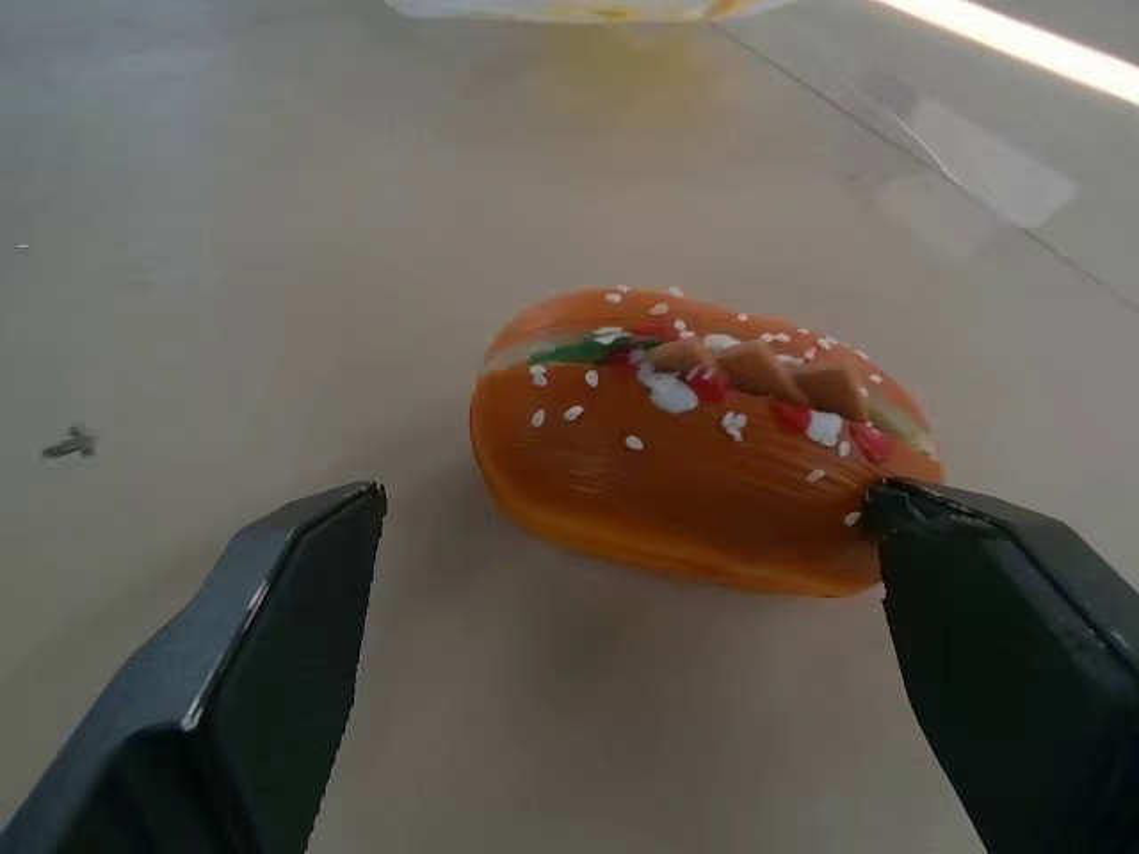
The orange snack at (721, 470) has a width of 4cm.
The longest measurement of the orange snack at (721, 470) is around 6cm.
